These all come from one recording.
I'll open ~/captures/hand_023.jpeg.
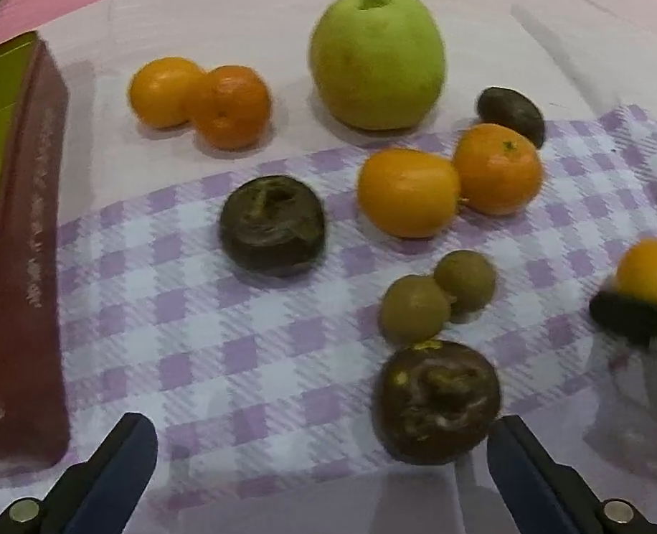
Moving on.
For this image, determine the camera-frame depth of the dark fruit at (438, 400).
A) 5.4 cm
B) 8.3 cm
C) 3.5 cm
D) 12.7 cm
D

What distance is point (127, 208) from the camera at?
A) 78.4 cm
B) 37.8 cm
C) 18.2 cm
C

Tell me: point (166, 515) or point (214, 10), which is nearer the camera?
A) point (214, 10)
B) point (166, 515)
B

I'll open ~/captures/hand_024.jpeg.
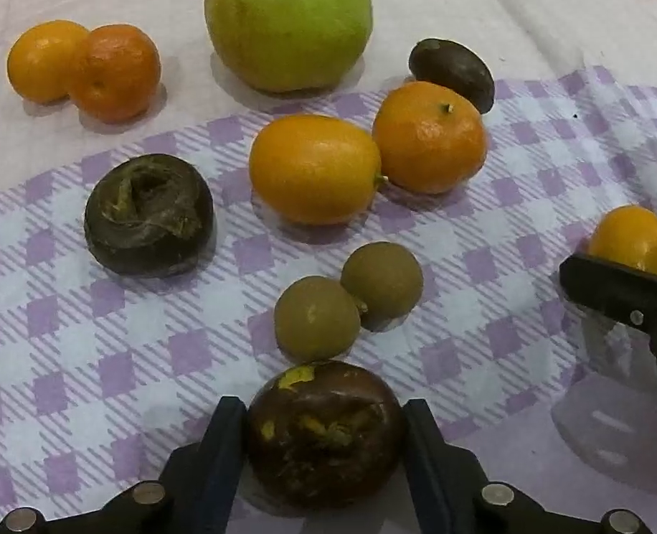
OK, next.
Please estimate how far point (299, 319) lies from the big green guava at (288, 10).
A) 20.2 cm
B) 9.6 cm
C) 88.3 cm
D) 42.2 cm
B

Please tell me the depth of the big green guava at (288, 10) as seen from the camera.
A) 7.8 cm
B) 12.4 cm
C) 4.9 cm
B

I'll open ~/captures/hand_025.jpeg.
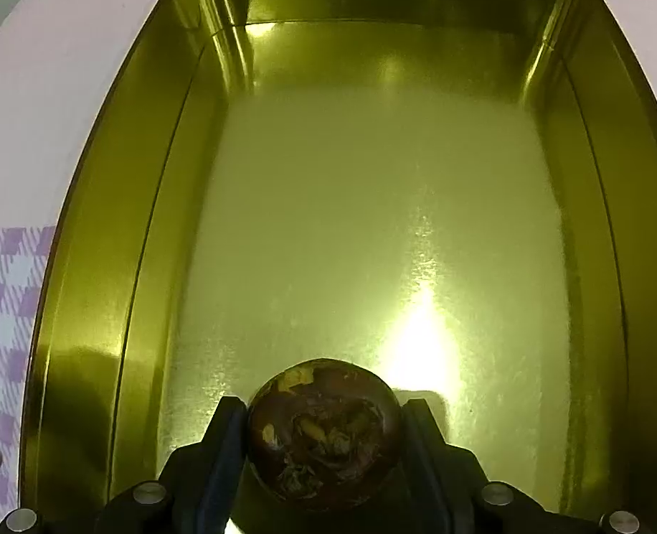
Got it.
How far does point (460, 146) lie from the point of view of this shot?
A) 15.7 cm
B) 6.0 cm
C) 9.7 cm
A

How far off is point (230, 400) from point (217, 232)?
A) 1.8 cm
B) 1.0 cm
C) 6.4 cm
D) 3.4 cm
C

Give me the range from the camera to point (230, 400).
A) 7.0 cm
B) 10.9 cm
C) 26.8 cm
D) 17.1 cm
B

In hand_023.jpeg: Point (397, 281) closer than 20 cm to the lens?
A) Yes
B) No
A

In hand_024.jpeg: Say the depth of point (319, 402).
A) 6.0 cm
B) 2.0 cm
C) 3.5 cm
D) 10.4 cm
D

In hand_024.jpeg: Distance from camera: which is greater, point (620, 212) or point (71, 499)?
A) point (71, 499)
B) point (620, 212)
B

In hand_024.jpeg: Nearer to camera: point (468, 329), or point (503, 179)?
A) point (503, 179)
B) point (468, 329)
B

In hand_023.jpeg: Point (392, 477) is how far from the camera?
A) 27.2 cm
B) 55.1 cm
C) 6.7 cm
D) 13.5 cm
D

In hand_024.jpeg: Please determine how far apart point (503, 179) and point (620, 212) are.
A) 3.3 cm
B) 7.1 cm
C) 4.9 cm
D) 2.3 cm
C

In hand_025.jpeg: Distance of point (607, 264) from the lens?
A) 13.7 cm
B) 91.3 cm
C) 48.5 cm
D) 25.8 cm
A

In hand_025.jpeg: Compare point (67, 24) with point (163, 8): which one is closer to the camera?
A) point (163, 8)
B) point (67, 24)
A

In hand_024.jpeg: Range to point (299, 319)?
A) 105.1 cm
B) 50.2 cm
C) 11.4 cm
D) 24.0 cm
C

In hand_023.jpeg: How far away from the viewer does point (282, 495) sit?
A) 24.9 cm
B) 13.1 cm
B

